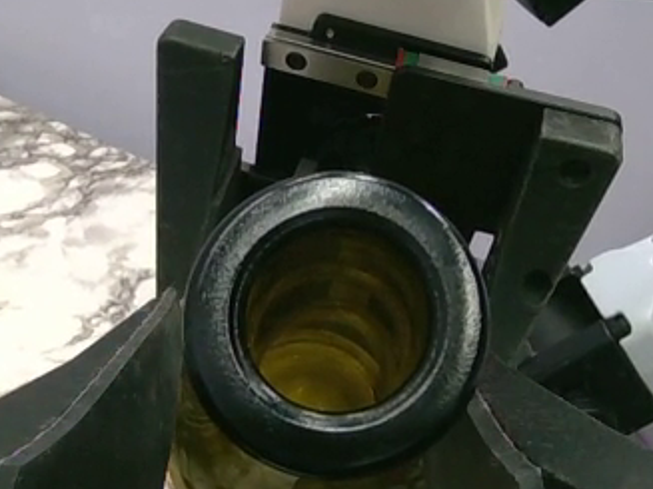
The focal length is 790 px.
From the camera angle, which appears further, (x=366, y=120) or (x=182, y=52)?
(x=366, y=120)

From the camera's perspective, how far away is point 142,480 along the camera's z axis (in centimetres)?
11.9

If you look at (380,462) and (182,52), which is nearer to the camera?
(380,462)

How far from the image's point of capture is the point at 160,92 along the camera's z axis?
0.661ft

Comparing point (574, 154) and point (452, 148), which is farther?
point (452, 148)

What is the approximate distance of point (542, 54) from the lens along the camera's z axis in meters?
0.621

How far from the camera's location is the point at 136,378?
0.114 meters

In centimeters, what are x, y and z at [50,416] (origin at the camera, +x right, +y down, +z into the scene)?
(-3.2, 2.0, 9.0)

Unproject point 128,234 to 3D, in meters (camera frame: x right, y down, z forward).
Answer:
(-0.147, -0.008, 0.584)

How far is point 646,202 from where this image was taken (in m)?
0.654

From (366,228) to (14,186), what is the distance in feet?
1.838

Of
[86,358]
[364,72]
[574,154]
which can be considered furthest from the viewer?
[364,72]

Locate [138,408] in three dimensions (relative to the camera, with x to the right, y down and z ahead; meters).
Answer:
(-0.027, 0.024, 0.115)

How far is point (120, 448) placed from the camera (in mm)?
106

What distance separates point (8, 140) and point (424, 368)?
628 mm

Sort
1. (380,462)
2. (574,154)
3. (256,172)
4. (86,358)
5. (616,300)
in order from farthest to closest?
(616,300), (256,172), (574,154), (86,358), (380,462)

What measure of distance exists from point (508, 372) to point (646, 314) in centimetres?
28.5

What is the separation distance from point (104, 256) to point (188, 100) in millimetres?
373

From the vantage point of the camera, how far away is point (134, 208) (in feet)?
2.027

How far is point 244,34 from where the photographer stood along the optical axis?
66.7 centimetres

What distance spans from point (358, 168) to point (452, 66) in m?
0.048

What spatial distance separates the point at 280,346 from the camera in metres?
0.103
